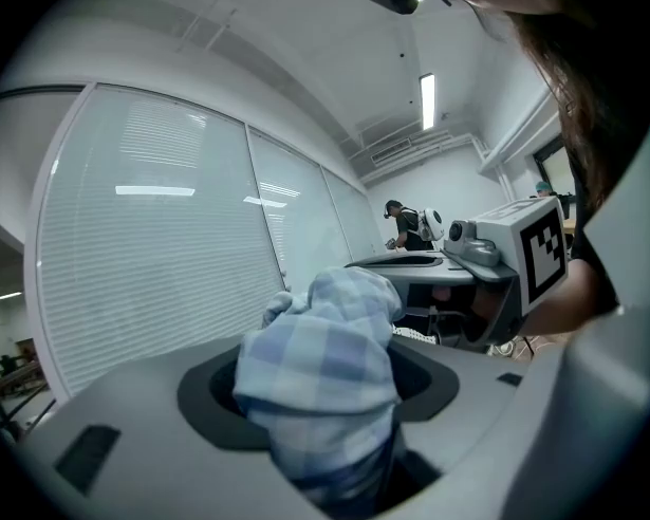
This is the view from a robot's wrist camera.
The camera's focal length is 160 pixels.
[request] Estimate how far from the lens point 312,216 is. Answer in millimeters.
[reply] ~1392 millimeters
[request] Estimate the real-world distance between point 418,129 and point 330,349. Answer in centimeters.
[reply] ~457.4 centimeters
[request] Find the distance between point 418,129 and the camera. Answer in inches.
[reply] ~108.2 inches
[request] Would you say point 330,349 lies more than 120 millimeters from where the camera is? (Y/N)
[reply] N
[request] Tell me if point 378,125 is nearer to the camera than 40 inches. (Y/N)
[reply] N
